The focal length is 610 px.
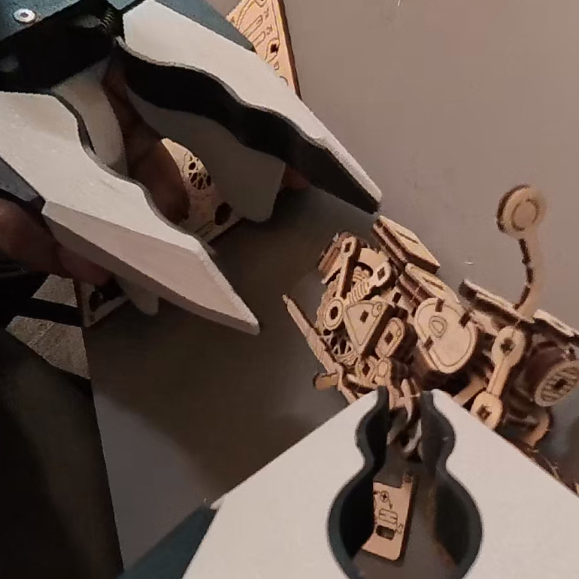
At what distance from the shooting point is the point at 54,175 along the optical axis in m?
0.196

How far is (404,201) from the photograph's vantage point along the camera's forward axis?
0.219 meters

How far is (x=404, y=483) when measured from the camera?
0.185 meters

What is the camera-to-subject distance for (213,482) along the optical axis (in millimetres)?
257

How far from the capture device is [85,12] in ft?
0.779

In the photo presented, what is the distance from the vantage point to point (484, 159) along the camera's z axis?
0.200 meters

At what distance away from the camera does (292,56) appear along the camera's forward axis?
0.914ft
